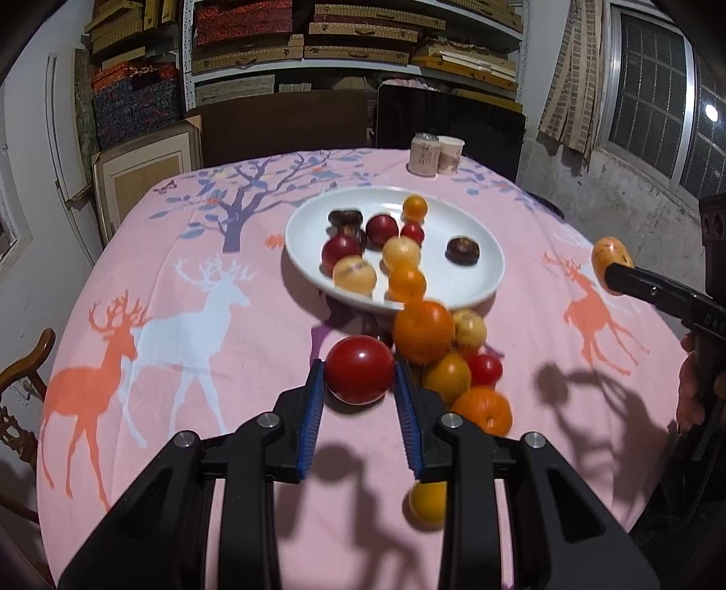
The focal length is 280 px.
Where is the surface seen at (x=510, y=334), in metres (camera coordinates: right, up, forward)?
(0.152, -0.040, 0.257)

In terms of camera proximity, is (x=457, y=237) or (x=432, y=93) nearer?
(x=457, y=237)

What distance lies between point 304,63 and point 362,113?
0.40m

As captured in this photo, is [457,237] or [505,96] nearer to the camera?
[457,237]

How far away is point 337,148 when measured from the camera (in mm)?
1275

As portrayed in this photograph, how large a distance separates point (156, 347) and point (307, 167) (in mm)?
483

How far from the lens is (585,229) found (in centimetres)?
121.8

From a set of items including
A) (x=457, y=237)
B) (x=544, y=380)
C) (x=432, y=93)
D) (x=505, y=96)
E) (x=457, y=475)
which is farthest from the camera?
(x=505, y=96)

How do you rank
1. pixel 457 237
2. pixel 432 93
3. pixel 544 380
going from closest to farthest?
pixel 544 380
pixel 457 237
pixel 432 93

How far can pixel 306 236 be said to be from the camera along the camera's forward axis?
0.32 meters

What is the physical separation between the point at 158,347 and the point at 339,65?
4.666ft

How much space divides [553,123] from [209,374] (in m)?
1.86

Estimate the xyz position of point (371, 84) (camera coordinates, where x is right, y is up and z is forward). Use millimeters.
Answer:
(50, 1123, 1186)

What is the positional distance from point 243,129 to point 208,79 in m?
0.35

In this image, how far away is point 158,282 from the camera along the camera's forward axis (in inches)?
10.32

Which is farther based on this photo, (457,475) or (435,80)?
(435,80)

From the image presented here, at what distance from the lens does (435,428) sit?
7.5 centimetres

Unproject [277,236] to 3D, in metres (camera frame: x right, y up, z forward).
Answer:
(-0.110, 0.076, 0.344)

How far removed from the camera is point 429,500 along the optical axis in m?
0.12

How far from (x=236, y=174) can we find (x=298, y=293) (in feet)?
1.37

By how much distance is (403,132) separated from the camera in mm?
1230

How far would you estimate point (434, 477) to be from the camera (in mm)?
63

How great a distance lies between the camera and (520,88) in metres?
1.25
